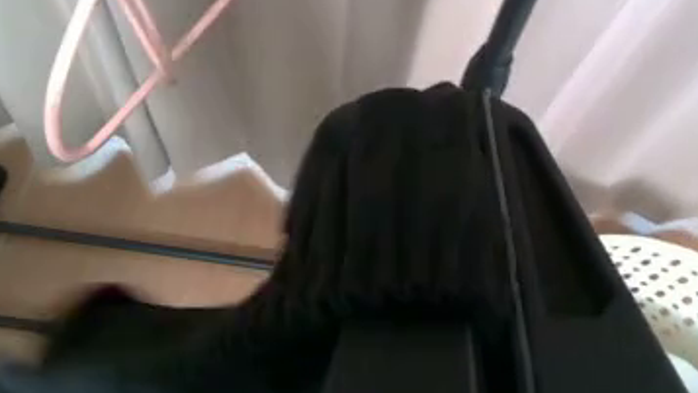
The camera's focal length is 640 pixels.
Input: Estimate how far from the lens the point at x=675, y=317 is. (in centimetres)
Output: About 108.5 centimetres.
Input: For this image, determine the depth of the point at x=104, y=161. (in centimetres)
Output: Around 132.3 centimetres.
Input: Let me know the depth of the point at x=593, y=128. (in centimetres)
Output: Depth: 101.8 centimetres.
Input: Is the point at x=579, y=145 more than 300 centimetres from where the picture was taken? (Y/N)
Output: N
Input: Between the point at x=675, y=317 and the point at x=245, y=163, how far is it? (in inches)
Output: My estimate is 33.9 inches.
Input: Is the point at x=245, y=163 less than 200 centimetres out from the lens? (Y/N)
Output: Y
